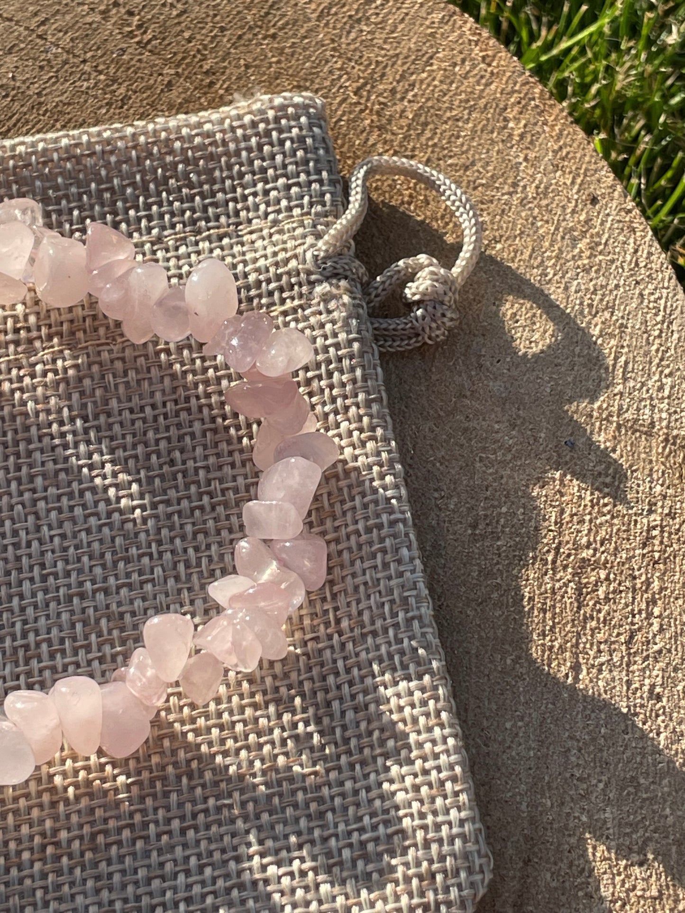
What depth does the camera see the knotted cord loop near 409,270 at?
(a) 19.2 cm
(b) 33.6 cm
Answer: a
Does the camera see the point at 674,231 at a greater distance than the rose quartz stone near 210,298?
(a) No
(b) Yes
Answer: b
What's the z-distance of the point at 241,64 from the camera?
(a) 33.8 cm
(b) 55.0 cm
(c) 20.8 cm
Answer: c
Tell me how far into the scene the point at 461,567 sits, measured from the camera.
(a) 4.5 cm
(b) 9.1 cm
(c) 18.5 cm
Answer: c
